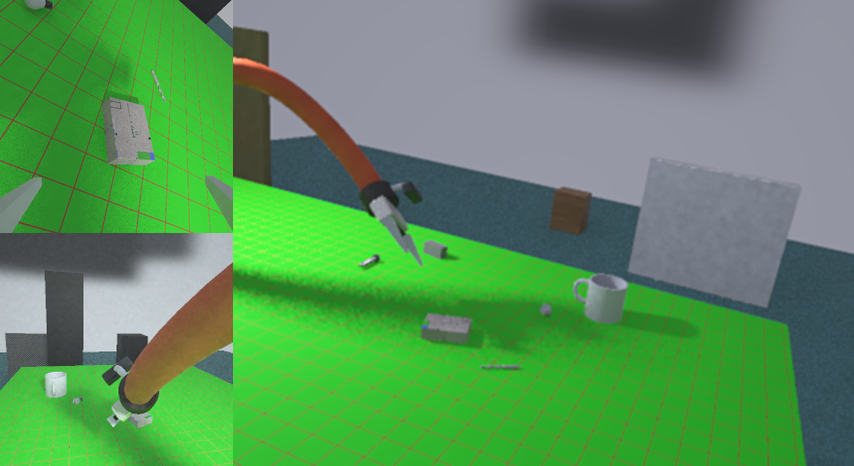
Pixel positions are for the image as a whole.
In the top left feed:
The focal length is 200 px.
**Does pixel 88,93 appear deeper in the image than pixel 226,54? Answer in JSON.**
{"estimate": false}

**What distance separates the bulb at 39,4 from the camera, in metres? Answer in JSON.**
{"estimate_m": 0.304}

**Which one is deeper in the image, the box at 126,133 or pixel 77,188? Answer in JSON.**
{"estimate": "box at 126,133"}

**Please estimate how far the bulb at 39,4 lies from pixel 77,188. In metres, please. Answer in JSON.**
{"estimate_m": 0.264}

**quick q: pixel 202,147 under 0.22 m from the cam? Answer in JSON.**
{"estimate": false}

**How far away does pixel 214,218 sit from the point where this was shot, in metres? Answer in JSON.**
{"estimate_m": 0.308}

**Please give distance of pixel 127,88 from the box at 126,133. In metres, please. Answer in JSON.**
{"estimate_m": 0.107}

